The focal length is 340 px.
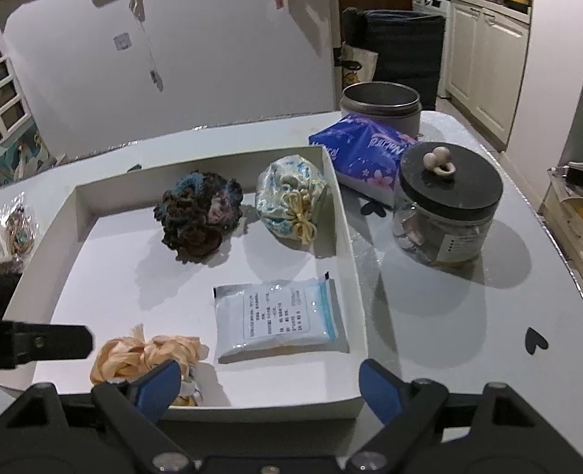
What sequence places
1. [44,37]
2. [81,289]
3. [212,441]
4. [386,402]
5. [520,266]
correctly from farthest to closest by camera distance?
[44,37] → [81,289] → [520,266] → [212,441] → [386,402]

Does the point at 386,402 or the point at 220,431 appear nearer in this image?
the point at 386,402

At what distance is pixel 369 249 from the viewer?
32.0cm

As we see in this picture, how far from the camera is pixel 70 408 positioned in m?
0.067

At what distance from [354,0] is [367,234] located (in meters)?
3.067

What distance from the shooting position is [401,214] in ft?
0.988

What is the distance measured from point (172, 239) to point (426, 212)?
231 mm

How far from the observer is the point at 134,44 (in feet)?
2.997

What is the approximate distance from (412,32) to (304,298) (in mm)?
1139

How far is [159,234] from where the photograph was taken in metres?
0.359

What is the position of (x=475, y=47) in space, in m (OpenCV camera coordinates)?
(1.180, -1.258, 1.699)

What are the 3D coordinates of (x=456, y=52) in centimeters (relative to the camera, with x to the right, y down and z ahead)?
(117.8, -135.1, 195.9)

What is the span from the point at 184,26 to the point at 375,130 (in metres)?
0.893

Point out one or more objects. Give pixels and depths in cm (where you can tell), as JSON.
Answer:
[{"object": "white printed sachet", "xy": [277, 317], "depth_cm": 26.0}, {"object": "black-lidded jar", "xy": [446, 206], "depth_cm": 24.8}, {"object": "peach satin scrunchie", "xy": [147, 352], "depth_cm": 22.3}, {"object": "white tray", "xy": [345, 249], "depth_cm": 26.7}, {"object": "metal tin", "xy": [380, 99]}, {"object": "purple tissue pack", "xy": [366, 153], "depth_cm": 34.7}]

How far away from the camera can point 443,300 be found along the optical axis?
271 millimetres

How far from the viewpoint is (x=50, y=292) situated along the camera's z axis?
0.998ft

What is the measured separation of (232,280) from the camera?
30.2 centimetres

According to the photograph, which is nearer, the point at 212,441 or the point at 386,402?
the point at 386,402
